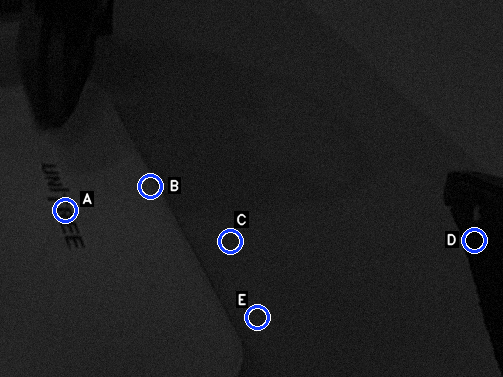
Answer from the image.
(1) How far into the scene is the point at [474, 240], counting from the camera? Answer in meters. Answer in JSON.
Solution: {"result_m": 0.10}
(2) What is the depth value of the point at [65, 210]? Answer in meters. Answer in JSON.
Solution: {"result_m": 0.29}
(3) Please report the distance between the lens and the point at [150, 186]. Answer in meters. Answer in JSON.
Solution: {"result_m": 0.31}
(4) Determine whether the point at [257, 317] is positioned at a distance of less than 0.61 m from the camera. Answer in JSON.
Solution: {"result": true}
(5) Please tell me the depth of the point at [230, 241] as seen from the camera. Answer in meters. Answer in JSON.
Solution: {"result_m": 0.32}
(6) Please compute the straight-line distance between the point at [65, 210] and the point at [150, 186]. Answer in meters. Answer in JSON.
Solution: {"result_m": 0.04}
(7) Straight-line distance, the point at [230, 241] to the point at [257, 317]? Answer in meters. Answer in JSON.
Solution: {"result_m": 0.05}
